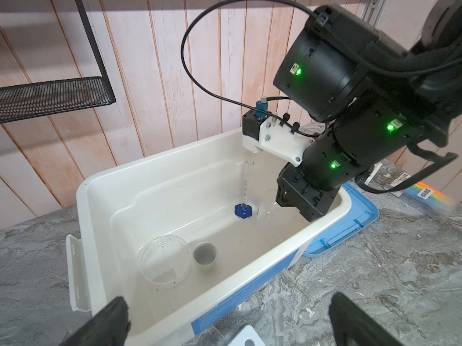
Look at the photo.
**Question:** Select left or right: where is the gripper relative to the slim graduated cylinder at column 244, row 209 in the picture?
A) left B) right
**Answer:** A) left

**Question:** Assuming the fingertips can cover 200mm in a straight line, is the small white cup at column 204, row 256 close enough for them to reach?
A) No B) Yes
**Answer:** A) No

